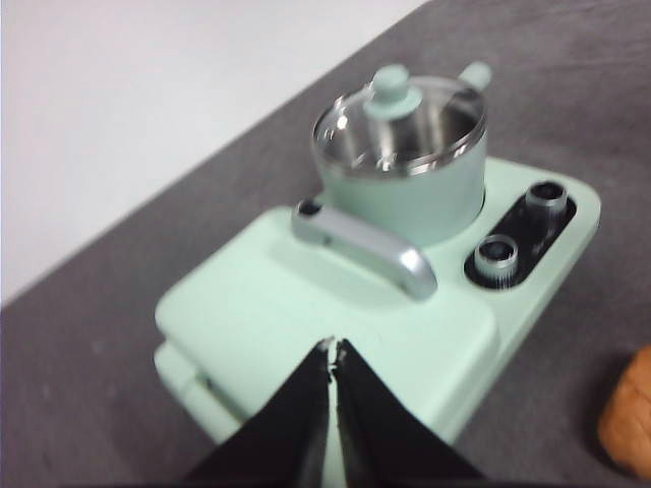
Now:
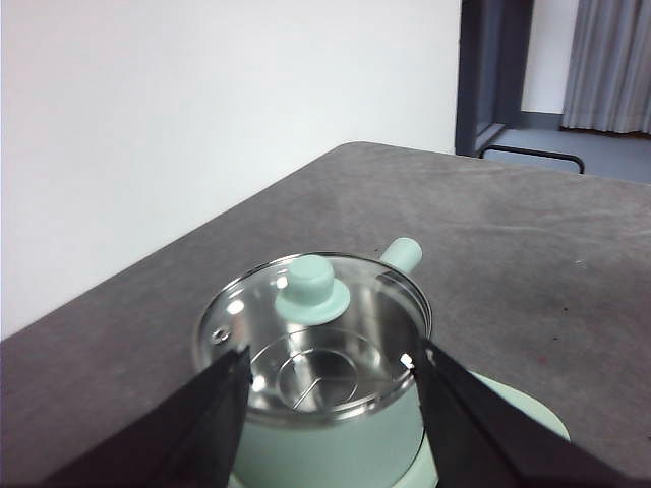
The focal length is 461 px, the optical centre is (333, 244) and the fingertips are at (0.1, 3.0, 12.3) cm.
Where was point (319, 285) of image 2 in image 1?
[398, 86]
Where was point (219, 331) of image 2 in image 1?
[328, 130]
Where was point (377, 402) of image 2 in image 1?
[437, 160]
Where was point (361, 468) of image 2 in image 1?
[432, 214]
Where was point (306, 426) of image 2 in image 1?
[391, 180]
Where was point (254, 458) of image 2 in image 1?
[360, 209]
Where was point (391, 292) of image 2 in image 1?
[457, 100]
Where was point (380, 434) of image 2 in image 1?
[444, 189]
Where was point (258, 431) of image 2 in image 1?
[361, 187]
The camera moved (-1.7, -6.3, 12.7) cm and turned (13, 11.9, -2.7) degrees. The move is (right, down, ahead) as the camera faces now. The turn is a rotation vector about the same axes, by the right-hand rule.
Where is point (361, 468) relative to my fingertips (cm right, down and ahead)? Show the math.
Match in image 1: (432, 214)
Lens distortion: small
Without the rotation = (432, 214) rotated by (-13, -11.9, 2.7) degrees = (334, 322)
Parallax in y = 322 - 468 = -146 px
Pixels from centre = 322 - 244 = 78 px
Depth = (focal length · move down - pixels from centre · move ahead) / parallax = (461 · (-6.3) - 78 · 12.7) / (-146) = (-2904.3 - 990.6) / (-146) = -3894.9 / (-146) = 26.7 cm
Right of the camera = (x - centre x) · depth / focal length = (361 - 333) · 26.7 / 461 = 1.6 cm
Down from the camera = (y - centre y) · depth / focal length = (468 - 244) · 26.7 / 461 = 13.0 cm
Offset = (right, down, depth) - fingertips = (1.6, 13.0, 26.7) - (0.1, 3.0, 12.3) = (1.5, 10.0, 14.4) cm
If I closed now, would that point be between the fingertips? no
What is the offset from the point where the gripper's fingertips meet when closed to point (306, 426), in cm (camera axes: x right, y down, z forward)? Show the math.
Match in image 1: (391, 180)
Lens distortion: small
Without the rotation = (391, 180) rotated by (-13, -11.9, 2.7) degrees = (295, 286)
Parallax in y = 286 - 426 = -140 px
Pixels from centre = 286 - 244 = 42 px
Depth = (focal length · move down - pixels from centre · move ahead) / parallax = (461 · (-6.3) - 42 · 12.7) / (-140) = (-2904.3 - 533.4) / (-140) = -3437.7 / (-140) = 24.6 cm
Right of the camera = (x - centre x) · depth / focal length = (306 - 333) · 24.6 / 461 = -1.4 cm
Down from the camera = (y - centre y) · depth / focal length = (426 - 244) · 24.6 / 461 = 9.7 cm
Offset = (right, down, depth) - fingertips = (-1.4, 9.7, 24.6) - (0.1, 3.0, 12.3) = (-1.5, 6.7, 12.3) cm
If I closed now, would that point be between the fingertips? no
